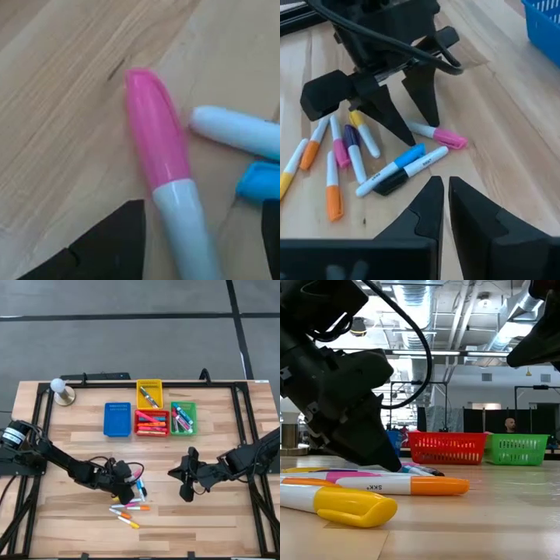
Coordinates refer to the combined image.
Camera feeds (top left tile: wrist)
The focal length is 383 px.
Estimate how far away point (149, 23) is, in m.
0.121
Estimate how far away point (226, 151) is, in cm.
11.0
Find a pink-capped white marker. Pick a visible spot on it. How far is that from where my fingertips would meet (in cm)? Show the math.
Where the fingertips would meet: at (207, 219), depth: about 11.0 cm
Pink-capped white marker: at (167, 189), depth: about 9.6 cm
Ahead = object depth - fingertip depth = 9.6 - 11.0 = -1.4 cm
Right of the fingertips: about -1.1 cm
Down from the fingertips: about -1.0 cm
Total distance = sqrt(ahead^2 + right^2 + down^2) = sqrt((-1.4)^2 + (-1.1)^2 + (-1.0)^2) = 2.0 cm
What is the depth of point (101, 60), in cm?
11.4
